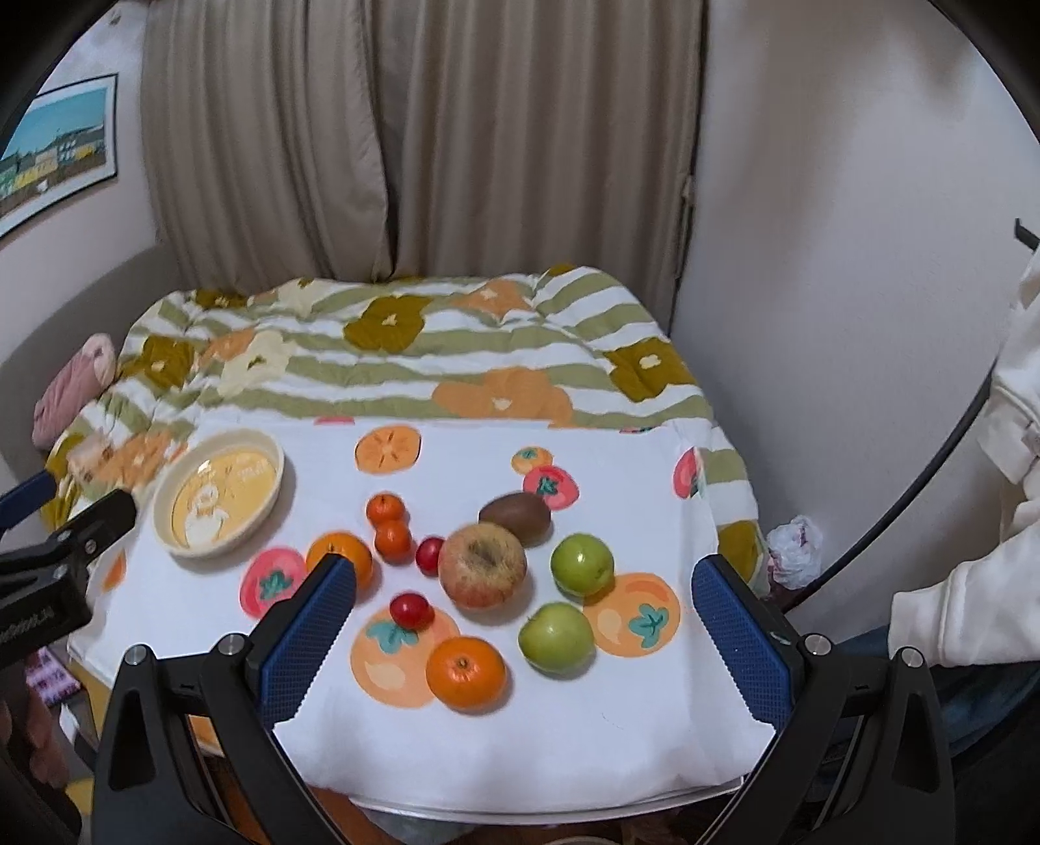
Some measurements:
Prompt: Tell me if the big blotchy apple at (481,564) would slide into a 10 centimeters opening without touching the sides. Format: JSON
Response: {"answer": true}

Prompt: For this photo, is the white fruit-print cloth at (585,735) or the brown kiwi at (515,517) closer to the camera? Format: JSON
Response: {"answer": "white fruit-print cloth"}

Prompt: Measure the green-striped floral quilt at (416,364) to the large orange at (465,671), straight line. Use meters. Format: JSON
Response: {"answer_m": 0.782}

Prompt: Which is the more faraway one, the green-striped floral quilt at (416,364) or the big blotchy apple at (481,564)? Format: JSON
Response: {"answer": "green-striped floral quilt"}

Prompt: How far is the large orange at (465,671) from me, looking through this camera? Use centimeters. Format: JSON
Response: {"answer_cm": 24.0}

